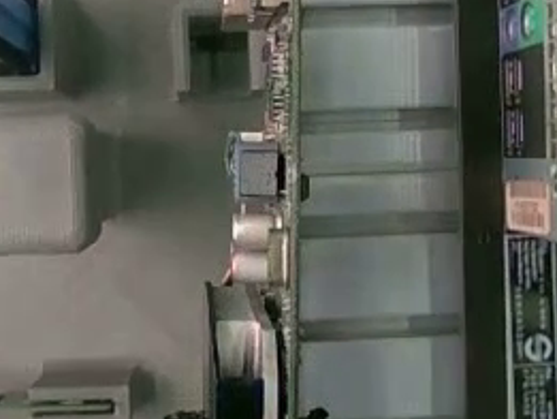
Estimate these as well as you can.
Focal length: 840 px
Prompt: Between the grey tray at (105, 323) and the gpu at (248, 400), what's the distance? A rough figure will do.
Response: 19 centimetres

Prompt: Is the gpu at (248, 400) located more distant from the camera compared to the grey tray at (105, 323)?
Response: no

Prompt: Report the depth value at the point at (468, 379). A rough figure will do.
Response: 32 centimetres

Prompt: Does the point at (52, 261) appear closer to the camera than the point at (75, 231) in this picture?
Response: no

Prompt: Roughly how far is the point at (195, 338) from the point at (75, 231) in the actual scene? A rough figure will do.
Response: 15 centimetres

Prompt: Which sits further from the lens, the point at (120, 37) or the point at (35, 212)?
Response: the point at (120, 37)

Prompt: Estimate how far from the lens the point at (474, 86) is. A rough figure will do.
Response: 31 centimetres

Prompt: What's the camera depth reading for the point at (195, 338)? A rough figure will do.
Response: 32 centimetres

